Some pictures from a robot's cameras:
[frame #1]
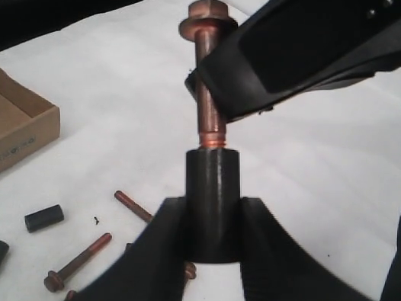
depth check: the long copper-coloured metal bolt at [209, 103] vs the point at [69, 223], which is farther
The point at [69, 223].
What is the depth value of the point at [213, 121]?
122 millimetres.
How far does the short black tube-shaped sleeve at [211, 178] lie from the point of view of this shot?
114 millimetres.
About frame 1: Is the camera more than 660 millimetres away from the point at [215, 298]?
No.
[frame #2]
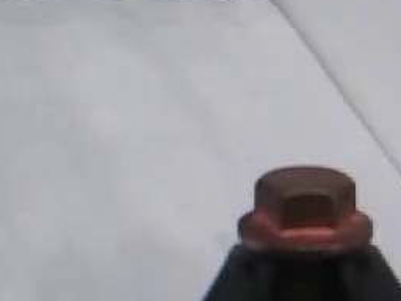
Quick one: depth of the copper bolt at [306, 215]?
105 millimetres.
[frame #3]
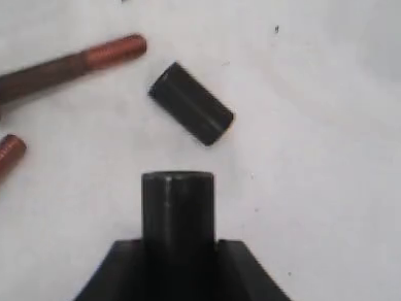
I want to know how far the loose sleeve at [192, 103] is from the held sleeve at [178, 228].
113 millimetres.
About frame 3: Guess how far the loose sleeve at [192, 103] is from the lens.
213 millimetres.
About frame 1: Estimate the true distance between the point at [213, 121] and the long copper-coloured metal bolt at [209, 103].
7 millimetres.
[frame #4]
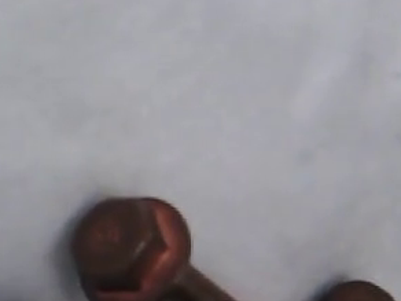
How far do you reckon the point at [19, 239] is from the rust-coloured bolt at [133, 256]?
18 millimetres.
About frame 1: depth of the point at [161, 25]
701 millimetres.
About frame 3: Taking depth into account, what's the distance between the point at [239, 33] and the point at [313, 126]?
58 millimetres.
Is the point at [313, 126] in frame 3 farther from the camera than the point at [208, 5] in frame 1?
Yes.
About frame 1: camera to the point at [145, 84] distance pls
574 millimetres.
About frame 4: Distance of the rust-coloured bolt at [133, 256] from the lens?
104 millimetres.
